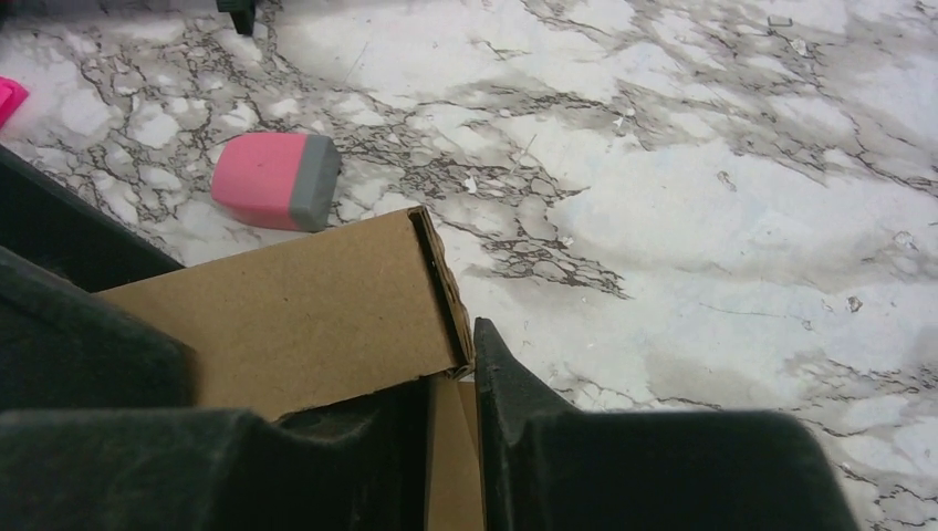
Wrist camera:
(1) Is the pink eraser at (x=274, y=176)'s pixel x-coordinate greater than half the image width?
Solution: No.
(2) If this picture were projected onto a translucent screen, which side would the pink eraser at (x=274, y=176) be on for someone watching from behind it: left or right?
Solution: Right.
